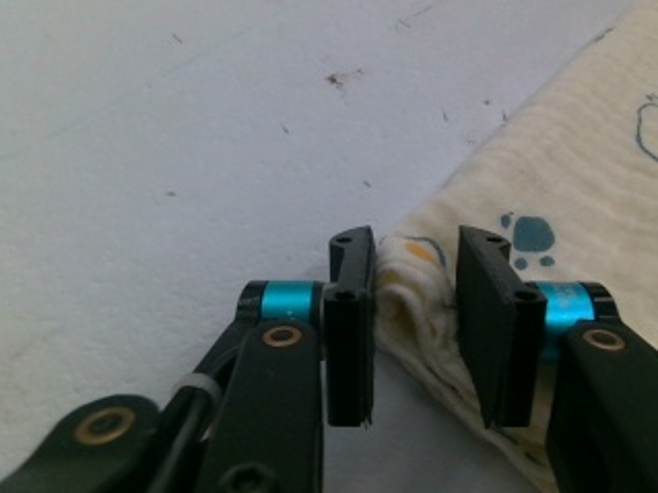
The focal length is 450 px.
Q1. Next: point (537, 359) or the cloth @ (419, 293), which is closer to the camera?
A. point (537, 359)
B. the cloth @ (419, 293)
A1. A. point (537, 359)

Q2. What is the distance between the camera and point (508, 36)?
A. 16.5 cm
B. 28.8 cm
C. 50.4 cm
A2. A. 16.5 cm

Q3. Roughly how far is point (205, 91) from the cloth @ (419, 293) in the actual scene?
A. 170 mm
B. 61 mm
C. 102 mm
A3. C. 102 mm

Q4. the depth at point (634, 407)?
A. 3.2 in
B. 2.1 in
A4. B. 2.1 in

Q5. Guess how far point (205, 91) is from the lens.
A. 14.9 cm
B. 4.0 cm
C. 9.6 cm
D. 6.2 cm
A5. A. 14.9 cm

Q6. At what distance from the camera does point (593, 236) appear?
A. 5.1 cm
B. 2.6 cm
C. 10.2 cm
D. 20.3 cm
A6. C. 10.2 cm

